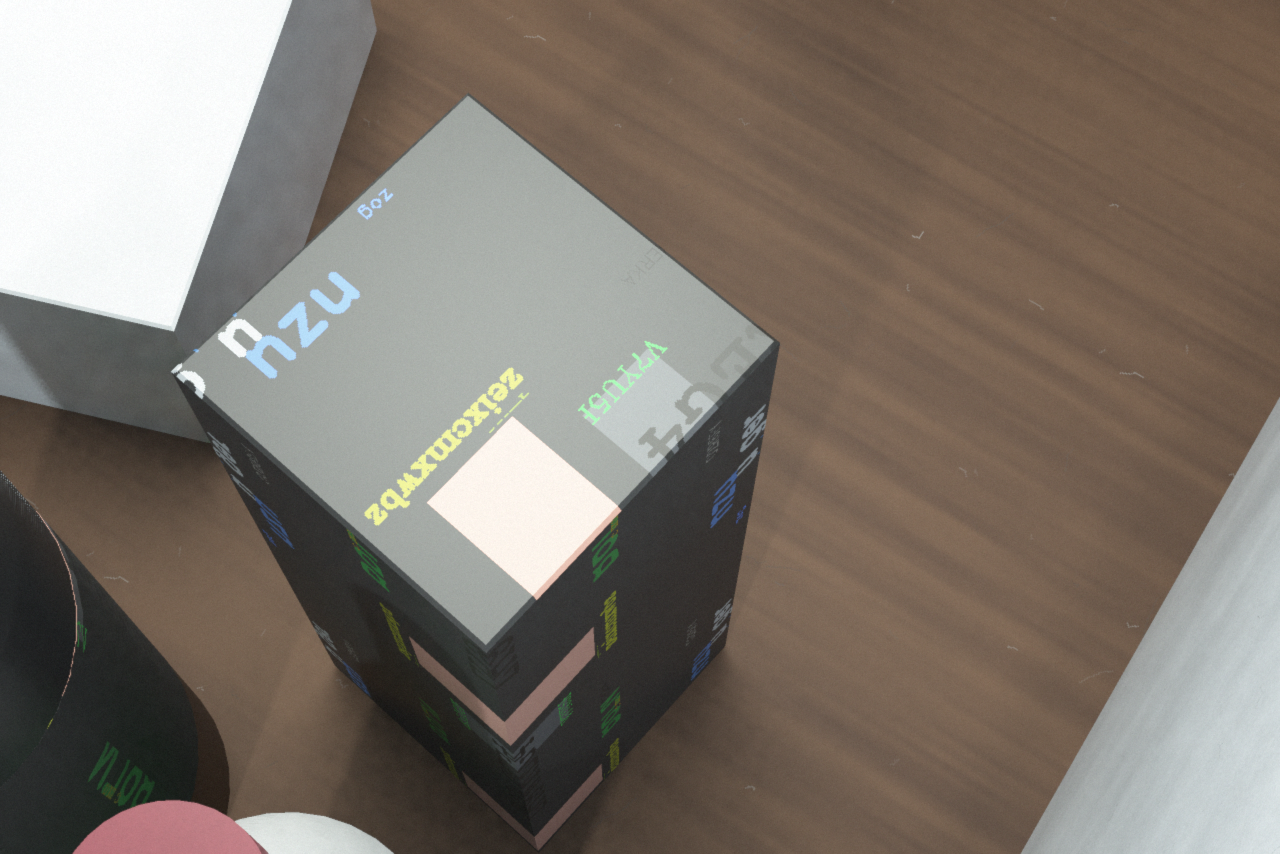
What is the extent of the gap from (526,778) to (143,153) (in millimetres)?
182

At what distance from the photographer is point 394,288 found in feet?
1.09

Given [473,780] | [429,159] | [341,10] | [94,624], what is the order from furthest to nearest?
[341,10] > [473,780] > [94,624] > [429,159]

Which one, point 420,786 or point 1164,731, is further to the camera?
point 420,786

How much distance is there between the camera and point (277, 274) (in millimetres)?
333

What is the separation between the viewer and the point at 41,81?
483mm

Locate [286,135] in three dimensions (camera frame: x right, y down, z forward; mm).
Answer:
(-93, -76, 514)

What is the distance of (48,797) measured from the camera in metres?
0.37

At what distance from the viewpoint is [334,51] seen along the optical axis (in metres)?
0.54

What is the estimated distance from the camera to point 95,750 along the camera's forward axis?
1.255 feet

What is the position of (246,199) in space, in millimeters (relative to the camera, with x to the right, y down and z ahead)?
(-99, -57, 493)

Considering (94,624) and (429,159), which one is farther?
(94,624)

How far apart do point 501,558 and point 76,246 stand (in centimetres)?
19.9

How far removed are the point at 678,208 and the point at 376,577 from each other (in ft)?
0.82

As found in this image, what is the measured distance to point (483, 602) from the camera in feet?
1.02

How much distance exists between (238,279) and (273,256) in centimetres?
2.8

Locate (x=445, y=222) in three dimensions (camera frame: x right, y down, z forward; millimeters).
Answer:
(-33, -35, 337)

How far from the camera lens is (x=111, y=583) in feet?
1.71

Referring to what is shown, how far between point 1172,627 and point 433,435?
0.21 m

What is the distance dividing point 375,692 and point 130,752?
9.1 cm

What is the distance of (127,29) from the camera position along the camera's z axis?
0.49 meters

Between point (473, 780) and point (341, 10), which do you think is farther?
point (341, 10)

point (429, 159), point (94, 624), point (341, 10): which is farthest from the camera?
point (341, 10)
